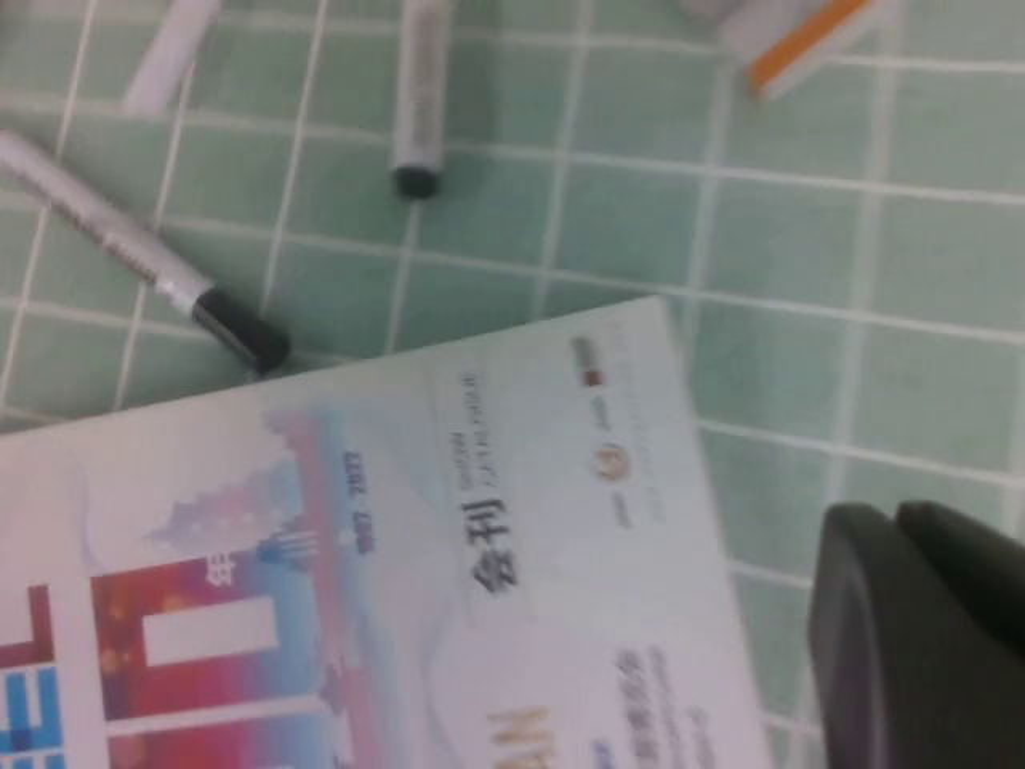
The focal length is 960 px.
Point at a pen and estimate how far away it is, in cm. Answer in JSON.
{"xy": [258, 343], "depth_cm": 32.4}
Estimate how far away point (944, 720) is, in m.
0.07
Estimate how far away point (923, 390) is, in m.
0.28
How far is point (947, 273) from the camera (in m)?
0.29
